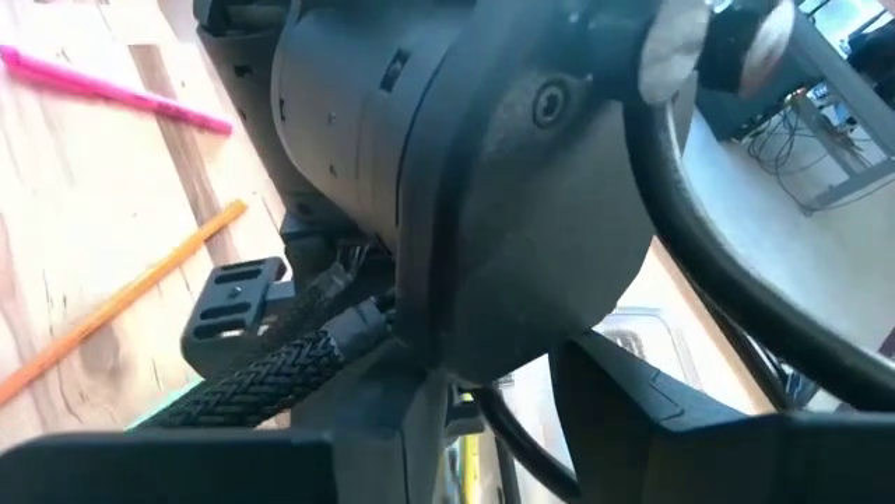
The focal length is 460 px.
Out of the orange pencil and the pink pen, the TCP is closer to the orange pencil.
